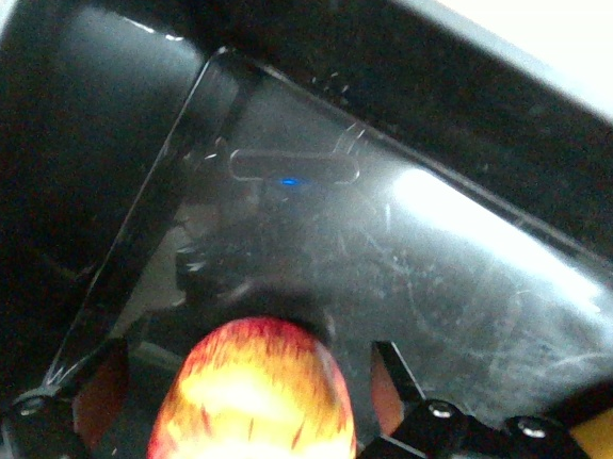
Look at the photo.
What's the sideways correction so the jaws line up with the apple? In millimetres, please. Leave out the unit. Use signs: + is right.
4
